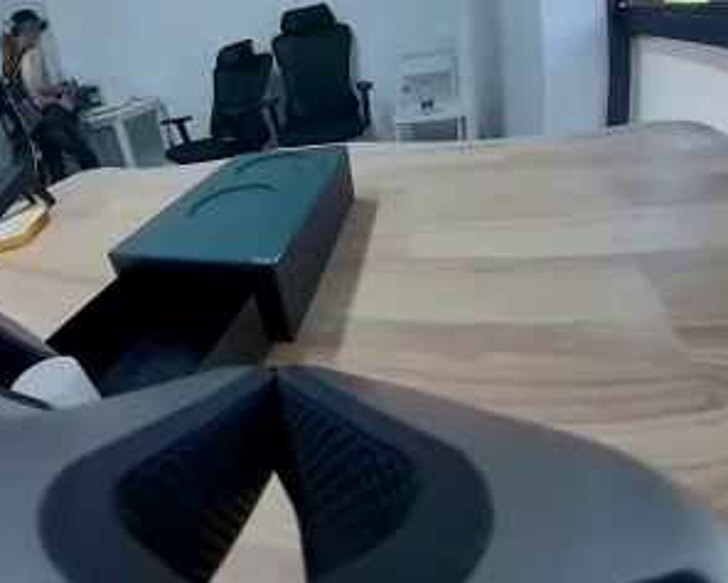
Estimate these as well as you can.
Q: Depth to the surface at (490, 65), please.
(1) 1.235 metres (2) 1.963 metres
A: 2
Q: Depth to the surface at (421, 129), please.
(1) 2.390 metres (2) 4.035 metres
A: 1
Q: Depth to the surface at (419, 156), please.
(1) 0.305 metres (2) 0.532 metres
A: 2
